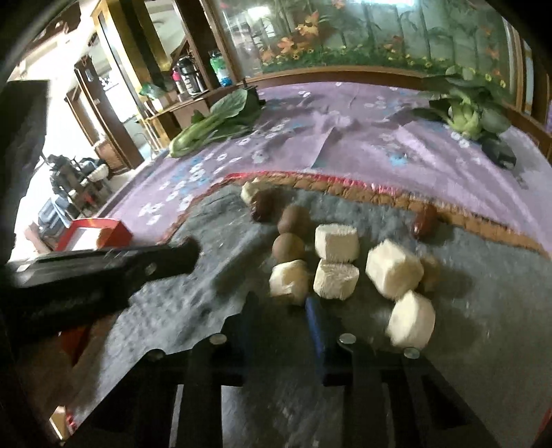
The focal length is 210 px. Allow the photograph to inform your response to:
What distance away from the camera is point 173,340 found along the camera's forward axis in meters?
0.129

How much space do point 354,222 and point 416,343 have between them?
0.099m

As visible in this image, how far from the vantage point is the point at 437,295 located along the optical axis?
10.5cm

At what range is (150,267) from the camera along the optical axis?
0.325 ft

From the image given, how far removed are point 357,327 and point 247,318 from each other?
6.5cm

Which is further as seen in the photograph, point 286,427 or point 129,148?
point 129,148

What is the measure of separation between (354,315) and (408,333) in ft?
0.127

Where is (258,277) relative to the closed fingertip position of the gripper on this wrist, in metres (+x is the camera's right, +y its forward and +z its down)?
(-0.015, 0.018, -0.013)

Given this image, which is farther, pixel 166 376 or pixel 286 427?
pixel 286 427

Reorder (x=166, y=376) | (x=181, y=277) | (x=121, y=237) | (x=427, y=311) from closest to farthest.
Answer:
(x=166, y=376), (x=427, y=311), (x=181, y=277), (x=121, y=237)

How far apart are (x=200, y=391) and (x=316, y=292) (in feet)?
0.266

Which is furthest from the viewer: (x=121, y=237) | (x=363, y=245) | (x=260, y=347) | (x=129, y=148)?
(x=129, y=148)

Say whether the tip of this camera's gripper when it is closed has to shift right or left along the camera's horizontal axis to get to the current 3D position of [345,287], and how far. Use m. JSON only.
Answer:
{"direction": "right", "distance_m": 0.035}

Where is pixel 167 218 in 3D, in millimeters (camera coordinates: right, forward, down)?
(-138, 237, -33)

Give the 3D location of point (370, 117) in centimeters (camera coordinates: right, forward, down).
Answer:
(15.1, 27.9, -20.9)

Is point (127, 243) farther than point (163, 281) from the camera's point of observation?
Yes

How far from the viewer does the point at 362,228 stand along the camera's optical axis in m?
0.148

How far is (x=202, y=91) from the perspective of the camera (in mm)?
1263

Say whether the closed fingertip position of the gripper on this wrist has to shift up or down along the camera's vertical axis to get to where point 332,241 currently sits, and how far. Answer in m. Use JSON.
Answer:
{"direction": "up", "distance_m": 0.038}

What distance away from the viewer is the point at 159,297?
6.18 inches

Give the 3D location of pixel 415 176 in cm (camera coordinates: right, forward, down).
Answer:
(13.3, 16.8, -6.6)

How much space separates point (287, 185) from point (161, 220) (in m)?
0.165

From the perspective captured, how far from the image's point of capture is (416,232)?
0.127 metres

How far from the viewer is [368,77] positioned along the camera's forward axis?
30.75 inches

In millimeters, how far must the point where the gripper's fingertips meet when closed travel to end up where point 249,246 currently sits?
53

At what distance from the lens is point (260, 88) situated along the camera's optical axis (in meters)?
1.104

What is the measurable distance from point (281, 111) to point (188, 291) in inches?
15.07
